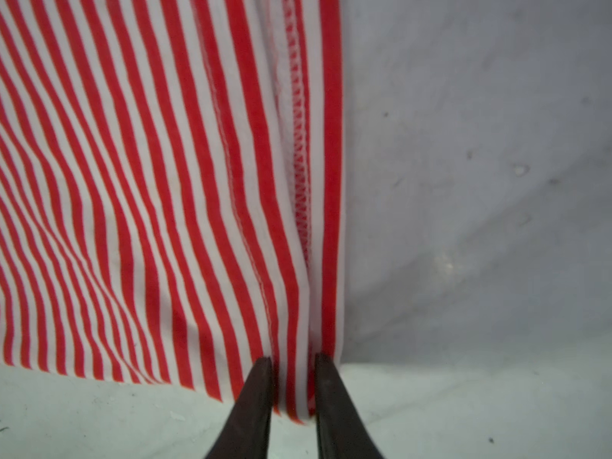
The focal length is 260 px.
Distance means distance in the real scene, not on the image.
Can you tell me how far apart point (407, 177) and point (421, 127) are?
0.012 meters

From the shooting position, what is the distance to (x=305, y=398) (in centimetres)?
9.4

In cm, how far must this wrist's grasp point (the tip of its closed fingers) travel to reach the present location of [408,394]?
4.6

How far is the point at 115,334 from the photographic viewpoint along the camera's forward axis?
0.119 metres

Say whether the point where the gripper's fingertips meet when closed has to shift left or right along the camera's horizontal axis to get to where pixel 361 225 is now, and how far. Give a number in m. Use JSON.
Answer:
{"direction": "right", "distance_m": 0.024}

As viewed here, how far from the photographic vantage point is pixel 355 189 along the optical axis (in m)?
0.077

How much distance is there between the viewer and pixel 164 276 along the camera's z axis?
103 millimetres

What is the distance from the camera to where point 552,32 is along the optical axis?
0.191 feet

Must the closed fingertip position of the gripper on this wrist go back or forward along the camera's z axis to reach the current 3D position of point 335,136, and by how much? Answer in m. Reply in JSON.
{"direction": "back", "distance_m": 0.022}

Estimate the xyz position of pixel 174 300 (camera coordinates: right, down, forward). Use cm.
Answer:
(-5.5, 2.8, 10.6)

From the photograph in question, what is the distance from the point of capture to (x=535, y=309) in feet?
0.264

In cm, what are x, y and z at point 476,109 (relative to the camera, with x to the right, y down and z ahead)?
(4.2, -2.8, 6.5)

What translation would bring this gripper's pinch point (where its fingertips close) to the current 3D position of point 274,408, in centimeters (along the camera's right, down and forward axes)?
(-0.5, 1.6, 0.4)

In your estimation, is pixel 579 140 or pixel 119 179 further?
pixel 119 179

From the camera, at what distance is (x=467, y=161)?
7.0 cm

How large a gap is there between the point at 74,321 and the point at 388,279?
0.150 meters

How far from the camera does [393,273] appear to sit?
8.5 centimetres

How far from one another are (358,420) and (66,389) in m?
0.188

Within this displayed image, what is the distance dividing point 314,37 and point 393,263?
64 millimetres

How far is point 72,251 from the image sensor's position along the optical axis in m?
0.106

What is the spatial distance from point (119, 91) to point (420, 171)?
97 mm

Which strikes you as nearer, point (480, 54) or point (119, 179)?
point (480, 54)

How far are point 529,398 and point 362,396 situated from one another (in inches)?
2.14

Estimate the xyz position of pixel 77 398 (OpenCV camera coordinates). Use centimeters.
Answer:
(-14.2, 9.8, 15.4)
